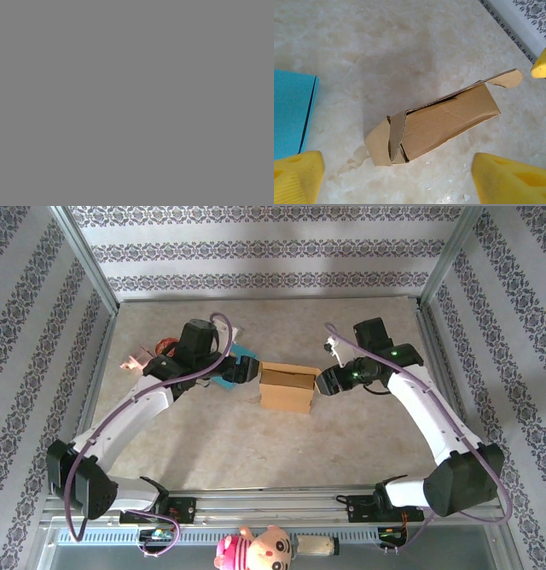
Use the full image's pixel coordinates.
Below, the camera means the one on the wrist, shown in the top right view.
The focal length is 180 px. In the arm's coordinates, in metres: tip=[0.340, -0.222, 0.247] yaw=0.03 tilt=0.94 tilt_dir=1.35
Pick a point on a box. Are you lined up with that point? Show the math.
Box: pixel (445, 121)
Going straight down, the gripper lands at: (351, 174)
Offset right in the image ~ 0.084 m
Offset up in the image ~ 0.053 m
Image right, in the arm's axes = (cos(yaw), sin(yaw)) = (cos(0.03), sin(0.03)) = (1.000, 0.030)
Image up, in the arm's axes = (-sin(yaw), cos(yaw)) = (-0.030, 1.000)
Move = offset right * image right + offset up * image up = 0.084 * (1.000, 0.030) + 0.053 * (-0.030, 1.000) = (0.082, 0.056) m
New position = tip + move = (0.340, -0.222) + (0.082, 0.056) = (0.422, -0.166) m
Distance to move = sqrt(0.082**2 + 0.056**2) = 0.099 m
Lined up (within 0.02 m)? 0.099 >= 0.02, so no
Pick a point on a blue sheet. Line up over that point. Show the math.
Blue sheet: pixel (277, 114)
Going straight down, the gripper lands at: (351, 174)
Offset right in the image ~ -0.120 m
Offset up in the image ~ 0.079 m
Image right, in the arm's axes = (cos(yaw), sin(yaw)) = (cos(0.03), sin(0.03)) = (1.000, 0.030)
Image up, in the arm's axes = (-sin(yaw), cos(yaw)) = (-0.030, 1.000)
Move = offset right * image right + offset up * image up = -0.120 * (1.000, 0.030) + 0.079 * (-0.030, 1.000) = (-0.122, 0.075) m
New position = tip + move = (0.340, -0.222) + (-0.122, 0.075) = (0.218, -0.147) m
Distance to move = sqrt((-0.122)**2 + 0.075**2) = 0.143 m
Lined up before the move (within 0.02 m)? 0.143 >= 0.02, so no
